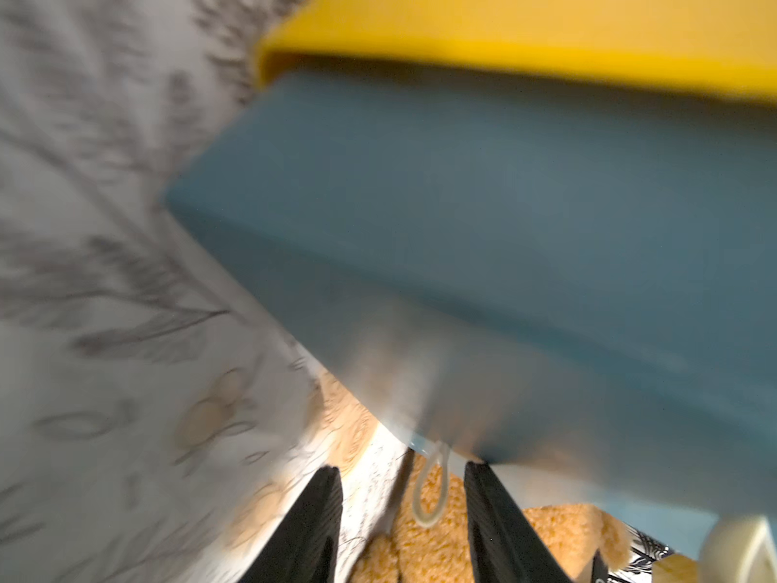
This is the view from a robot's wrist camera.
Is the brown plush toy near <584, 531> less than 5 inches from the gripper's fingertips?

No

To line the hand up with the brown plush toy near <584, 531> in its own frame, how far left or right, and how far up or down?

5.0 inches right, 5.8 inches down

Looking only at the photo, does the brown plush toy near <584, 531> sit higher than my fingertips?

No

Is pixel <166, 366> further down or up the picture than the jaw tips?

Up

